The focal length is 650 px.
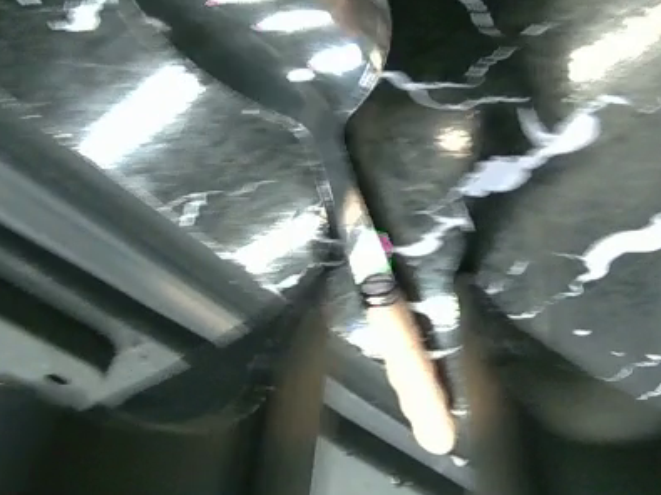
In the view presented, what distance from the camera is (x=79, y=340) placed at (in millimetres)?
183

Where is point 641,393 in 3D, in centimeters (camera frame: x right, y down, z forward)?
(8.5, 4.0, 17.3)

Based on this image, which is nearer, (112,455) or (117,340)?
(112,455)

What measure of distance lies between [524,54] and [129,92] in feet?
0.231

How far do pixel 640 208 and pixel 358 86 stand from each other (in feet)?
0.201

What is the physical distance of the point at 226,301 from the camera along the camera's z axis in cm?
17.3

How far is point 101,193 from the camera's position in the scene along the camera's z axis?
144 mm

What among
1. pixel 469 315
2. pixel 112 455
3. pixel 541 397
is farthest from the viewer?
pixel 469 315

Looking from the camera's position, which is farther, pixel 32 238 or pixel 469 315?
pixel 32 238

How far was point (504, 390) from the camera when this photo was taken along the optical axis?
3.39 inches

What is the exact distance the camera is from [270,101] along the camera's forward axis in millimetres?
112

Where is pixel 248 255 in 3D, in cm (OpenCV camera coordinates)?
(-1.8, 0.1, 15.1)

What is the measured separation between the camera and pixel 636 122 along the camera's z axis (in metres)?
0.108

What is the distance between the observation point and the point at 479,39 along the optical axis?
0.101m

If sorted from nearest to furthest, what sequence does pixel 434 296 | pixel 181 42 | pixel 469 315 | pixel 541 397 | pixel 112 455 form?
pixel 112 455 < pixel 541 397 < pixel 181 42 < pixel 469 315 < pixel 434 296

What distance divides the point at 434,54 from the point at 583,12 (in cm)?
2.4

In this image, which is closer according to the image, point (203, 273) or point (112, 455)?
point (112, 455)

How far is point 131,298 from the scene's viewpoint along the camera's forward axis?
0.179 meters

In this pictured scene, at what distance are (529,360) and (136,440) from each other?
2.44 inches

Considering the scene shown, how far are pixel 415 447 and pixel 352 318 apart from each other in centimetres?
7.8

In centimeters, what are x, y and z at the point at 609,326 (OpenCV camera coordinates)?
(6.7, 1.9, 15.2)

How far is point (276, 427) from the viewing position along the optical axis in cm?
9.7

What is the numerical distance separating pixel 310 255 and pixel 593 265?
0.204ft
